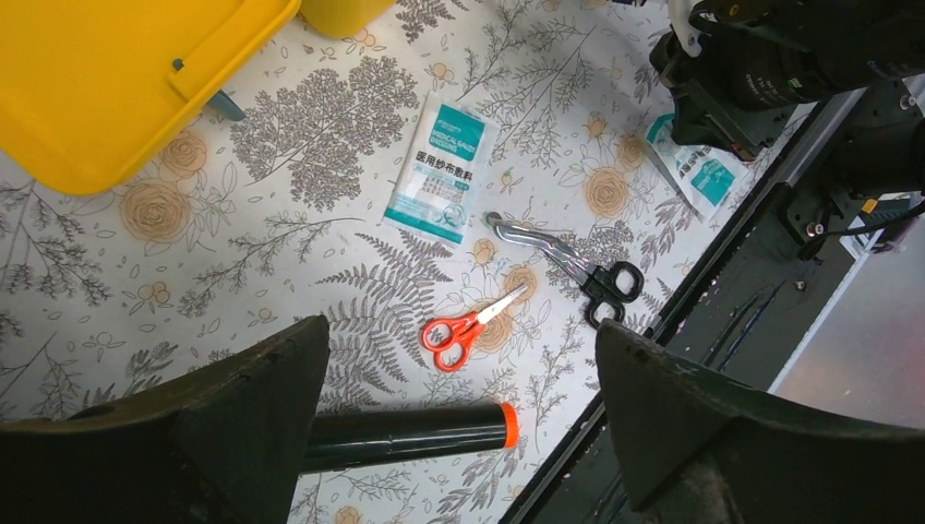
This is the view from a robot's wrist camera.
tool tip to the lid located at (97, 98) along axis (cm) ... 12.5
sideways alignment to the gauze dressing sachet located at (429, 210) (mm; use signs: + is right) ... -24
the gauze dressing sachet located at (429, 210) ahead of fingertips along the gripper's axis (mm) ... 170
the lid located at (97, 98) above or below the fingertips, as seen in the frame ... above
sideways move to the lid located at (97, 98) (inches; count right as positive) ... -6.9
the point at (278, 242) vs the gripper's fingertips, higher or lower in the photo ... higher
